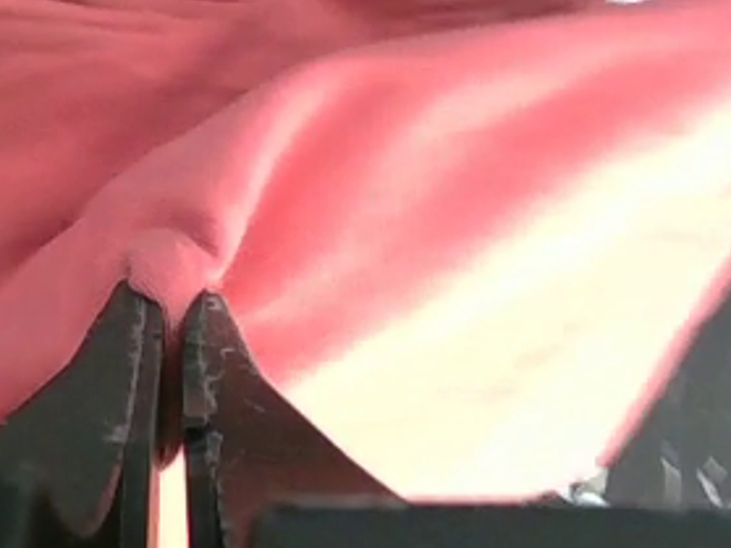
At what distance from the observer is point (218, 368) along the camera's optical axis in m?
0.11

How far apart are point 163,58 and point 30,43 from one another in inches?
1.26

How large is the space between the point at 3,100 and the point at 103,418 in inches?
5.84

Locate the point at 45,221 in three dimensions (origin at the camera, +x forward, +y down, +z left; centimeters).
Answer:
(22.2, -1.2, 7.2)

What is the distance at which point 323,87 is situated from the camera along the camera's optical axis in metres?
0.20

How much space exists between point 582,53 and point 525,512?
0.680ft

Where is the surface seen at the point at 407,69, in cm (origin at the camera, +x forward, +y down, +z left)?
(21.1, -4.2, -0.8)

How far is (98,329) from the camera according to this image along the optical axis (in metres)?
0.12

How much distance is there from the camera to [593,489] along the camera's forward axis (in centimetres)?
45.4

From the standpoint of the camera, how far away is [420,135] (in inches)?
8.40

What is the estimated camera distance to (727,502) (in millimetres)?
532

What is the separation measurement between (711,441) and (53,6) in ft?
1.26

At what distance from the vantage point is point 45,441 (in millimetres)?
86

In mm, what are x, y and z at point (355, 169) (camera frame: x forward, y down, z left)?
(207, -21, 3)

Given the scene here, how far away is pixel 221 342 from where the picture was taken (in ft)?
0.39

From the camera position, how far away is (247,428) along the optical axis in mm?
93
